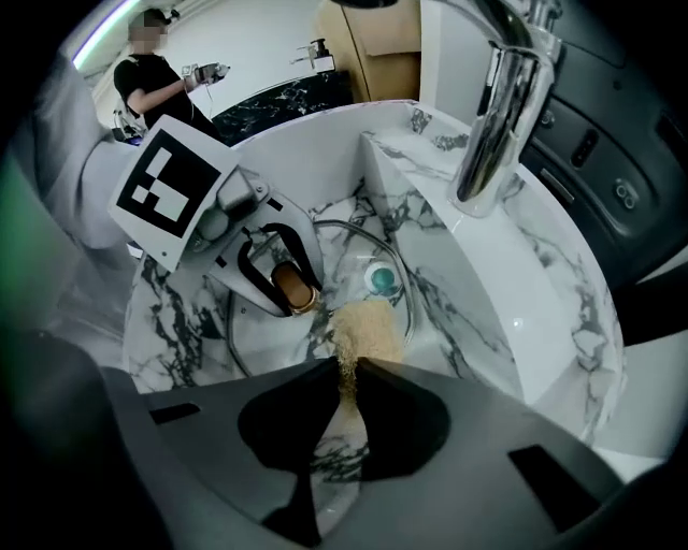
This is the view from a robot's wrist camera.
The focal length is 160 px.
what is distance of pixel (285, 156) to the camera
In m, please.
0.221 m.
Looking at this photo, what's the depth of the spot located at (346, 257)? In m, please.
0.278 m.
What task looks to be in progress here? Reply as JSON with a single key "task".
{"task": "handling a sponge or cloth in a sink with grippers, probably cleaning"}
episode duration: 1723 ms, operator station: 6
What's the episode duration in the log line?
The episode duration is 1723 ms.
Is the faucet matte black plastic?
No, it's shiny chrome.
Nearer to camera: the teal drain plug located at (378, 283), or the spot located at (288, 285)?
The spot located at (288, 285).
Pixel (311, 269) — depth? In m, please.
0.173 m.
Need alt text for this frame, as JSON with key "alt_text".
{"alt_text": "Fisheye wrist view of a gripper holding a tan sponge-like item in a marbled basin, with a second gripper alongside and a person in the background"}
